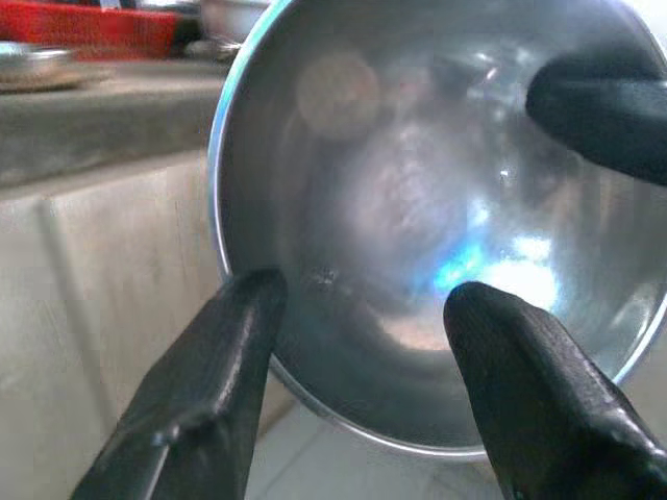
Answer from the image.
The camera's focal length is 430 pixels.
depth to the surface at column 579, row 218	15.5 centimetres
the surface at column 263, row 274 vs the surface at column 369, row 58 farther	The surface at column 369, row 58
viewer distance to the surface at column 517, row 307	7.8 centimetres
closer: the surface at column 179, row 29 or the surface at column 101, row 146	The surface at column 101, row 146
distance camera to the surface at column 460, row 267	16.3 centimetres
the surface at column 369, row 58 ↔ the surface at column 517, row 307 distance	9.9 centimetres
